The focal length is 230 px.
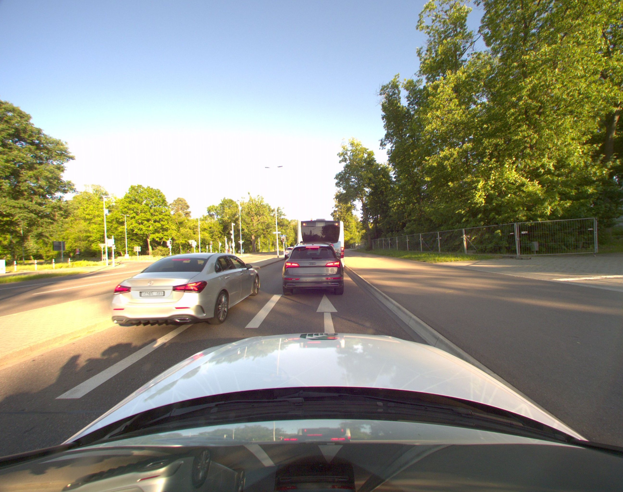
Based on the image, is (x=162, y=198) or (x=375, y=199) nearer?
(x=375, y=199)

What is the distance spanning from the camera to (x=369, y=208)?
144ft

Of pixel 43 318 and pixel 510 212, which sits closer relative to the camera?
pixel 43 318

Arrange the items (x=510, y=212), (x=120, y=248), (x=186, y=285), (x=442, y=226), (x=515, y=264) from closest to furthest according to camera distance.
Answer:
(x=186, y=285), (x=515, y=264), (x=510, y=212), (x=442, y=226), (x=120, y=248)

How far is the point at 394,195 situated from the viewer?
33.5 m

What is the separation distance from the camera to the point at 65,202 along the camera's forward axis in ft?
91.3

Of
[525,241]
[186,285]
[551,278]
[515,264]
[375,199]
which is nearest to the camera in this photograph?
[186,285]

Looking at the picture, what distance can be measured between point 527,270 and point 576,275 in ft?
5.23

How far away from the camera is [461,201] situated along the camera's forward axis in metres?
20.5

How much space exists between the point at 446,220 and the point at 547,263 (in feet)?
32.8

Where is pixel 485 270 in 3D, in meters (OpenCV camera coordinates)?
(7.01, 1.05, 9.63)

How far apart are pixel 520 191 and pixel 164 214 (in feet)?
264

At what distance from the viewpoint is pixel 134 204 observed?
65.2 m

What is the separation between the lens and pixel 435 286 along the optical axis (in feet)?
22.7

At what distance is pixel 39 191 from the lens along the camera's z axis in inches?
975

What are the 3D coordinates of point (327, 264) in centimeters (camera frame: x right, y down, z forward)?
(35, 56, 675)

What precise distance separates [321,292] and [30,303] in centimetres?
858

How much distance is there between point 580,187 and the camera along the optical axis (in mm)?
14885

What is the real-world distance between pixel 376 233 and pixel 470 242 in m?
34.8

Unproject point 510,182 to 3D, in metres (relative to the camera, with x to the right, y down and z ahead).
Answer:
(14.74, -4.64, 17.64)

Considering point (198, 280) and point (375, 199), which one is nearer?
point (198, 280)

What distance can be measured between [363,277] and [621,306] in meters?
6.48

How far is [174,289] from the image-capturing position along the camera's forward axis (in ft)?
12.4
